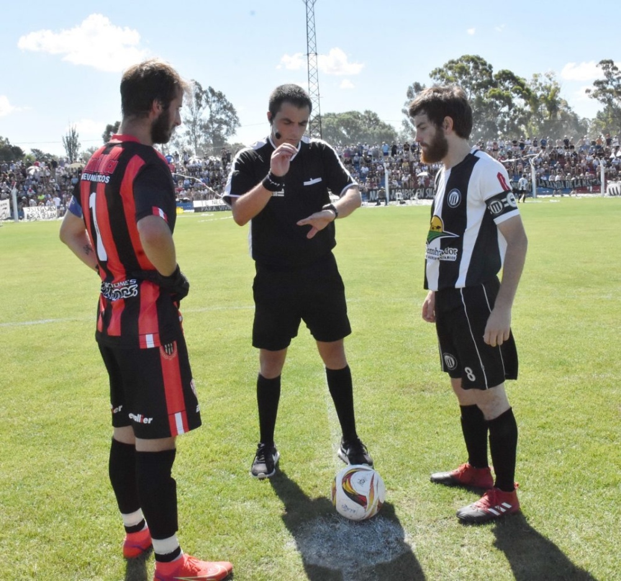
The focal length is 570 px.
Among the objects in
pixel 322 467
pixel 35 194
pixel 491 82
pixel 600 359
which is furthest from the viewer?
pixel 491 82

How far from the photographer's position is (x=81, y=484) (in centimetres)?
366

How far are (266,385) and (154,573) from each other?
4.73 feet

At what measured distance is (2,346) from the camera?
23.3ft

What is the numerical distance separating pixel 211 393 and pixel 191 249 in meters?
12.1

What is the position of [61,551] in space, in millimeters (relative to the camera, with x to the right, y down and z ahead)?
(-1289, 1350, 2971)

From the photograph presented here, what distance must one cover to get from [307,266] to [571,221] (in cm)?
1869

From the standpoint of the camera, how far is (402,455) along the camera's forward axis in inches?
152

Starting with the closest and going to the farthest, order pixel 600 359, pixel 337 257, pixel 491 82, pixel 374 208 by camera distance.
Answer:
pixel 600 359 < pixel 337 257 < pixel 374 208 < pixel 491 82

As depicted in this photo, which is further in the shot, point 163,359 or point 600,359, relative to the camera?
point 600,359

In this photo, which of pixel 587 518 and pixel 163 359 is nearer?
pixel 163 359

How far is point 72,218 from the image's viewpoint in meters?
2.80

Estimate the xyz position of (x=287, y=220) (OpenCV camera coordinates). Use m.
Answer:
(-0.15, -0.45, 3.69)

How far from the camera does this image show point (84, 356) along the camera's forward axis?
654 centimetres

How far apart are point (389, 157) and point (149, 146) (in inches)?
1817

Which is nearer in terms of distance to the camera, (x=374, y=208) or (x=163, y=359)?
(x=163, y=359)

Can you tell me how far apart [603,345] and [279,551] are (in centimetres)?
461

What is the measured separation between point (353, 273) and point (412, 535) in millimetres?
8418

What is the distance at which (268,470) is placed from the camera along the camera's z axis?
3707mm

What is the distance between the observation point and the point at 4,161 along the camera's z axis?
231ft

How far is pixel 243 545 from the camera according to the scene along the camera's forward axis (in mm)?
2988

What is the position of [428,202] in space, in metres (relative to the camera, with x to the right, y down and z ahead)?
(7.72, -5.74, 37.53)

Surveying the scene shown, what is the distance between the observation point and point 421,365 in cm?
568
